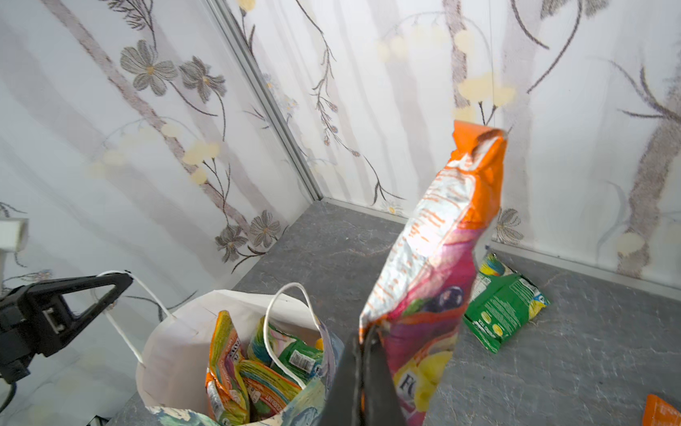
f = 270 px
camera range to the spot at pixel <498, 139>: 8.4 centimeters
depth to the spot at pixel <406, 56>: 46.9 centimeters
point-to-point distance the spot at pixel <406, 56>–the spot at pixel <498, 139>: 45.9 centimeters
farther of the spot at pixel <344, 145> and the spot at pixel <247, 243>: the spot at pixel <247, 243>
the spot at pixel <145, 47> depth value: 59.6 centimeters
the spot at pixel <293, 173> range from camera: 92.0 centimeters
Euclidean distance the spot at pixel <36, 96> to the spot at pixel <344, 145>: 59.0 centimeters
